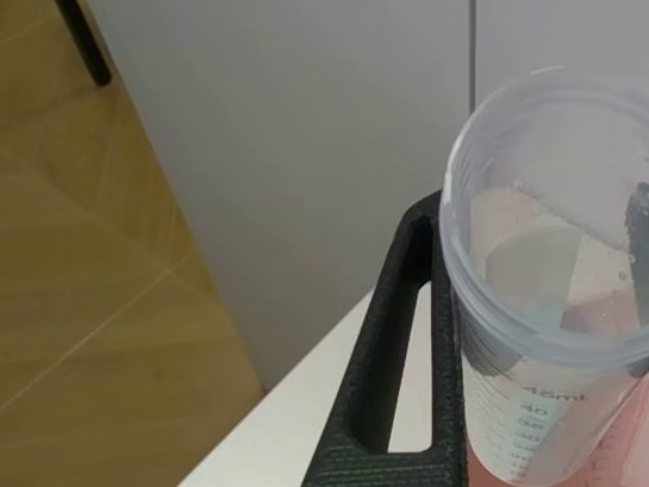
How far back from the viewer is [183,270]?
1.463 metres

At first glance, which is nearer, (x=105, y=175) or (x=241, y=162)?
(x=241, y=162)

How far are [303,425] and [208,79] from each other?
349 millimetres

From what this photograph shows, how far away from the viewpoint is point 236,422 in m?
1.252

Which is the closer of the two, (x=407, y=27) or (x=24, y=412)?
(x=407, y=27)

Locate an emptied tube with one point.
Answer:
(566, 293)

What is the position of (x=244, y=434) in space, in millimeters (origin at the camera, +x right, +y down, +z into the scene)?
(-36, 92, 387)

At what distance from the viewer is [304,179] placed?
0.644 m

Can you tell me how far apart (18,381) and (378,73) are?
1.089 meters

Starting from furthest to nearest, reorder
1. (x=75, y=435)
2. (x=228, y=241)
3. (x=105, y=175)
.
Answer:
(x=105, y=175) → (x=75, y=435) → (x=228, y=241)

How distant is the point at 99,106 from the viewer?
5.930 feet

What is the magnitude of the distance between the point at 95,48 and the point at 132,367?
827mm

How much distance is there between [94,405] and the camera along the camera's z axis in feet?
4.312

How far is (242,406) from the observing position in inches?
49.88

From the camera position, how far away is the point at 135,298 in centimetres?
144.3

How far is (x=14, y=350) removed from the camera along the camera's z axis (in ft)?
4.627

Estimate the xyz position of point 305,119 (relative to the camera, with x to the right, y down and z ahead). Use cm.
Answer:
(-1.1, -9.0, 57.5)

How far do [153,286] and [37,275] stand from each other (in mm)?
219
